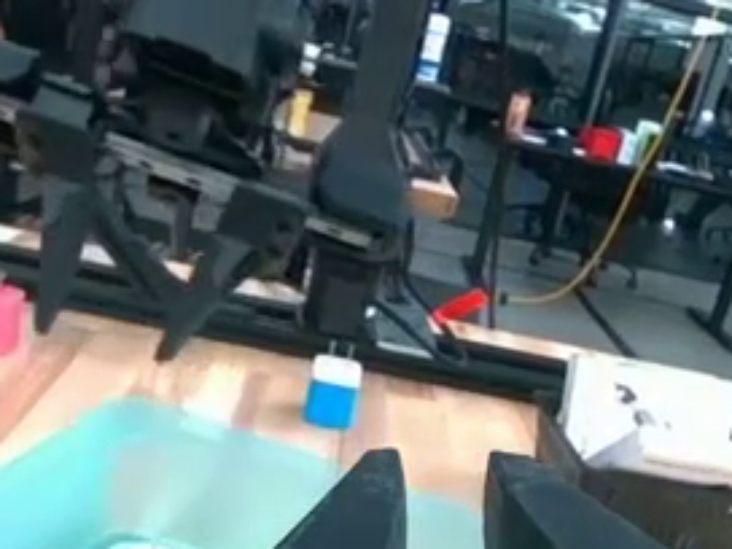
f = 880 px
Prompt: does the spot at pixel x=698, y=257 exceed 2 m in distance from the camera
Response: Yes.

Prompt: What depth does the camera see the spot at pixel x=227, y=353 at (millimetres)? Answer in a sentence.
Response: The spot at pixel x=227, y=353 appears at a camera distance of 665 mm.

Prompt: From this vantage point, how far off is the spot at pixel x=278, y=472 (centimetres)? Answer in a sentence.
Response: The spot at pixel x=278, y=472 lies at roughly 40.0 cm from the camera.

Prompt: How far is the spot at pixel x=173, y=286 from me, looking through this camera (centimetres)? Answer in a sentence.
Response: In camera coordinates, the spot at pixel x=173, y=286 has a depth of 69.1 cm.

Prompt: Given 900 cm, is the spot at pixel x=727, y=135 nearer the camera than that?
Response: Yes.

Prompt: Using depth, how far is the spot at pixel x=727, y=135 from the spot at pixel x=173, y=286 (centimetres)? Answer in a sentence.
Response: Going straight from the spot at pixel x=727, y=135 to the spot at pixel x=173, y=286 covers 431.5 cm.

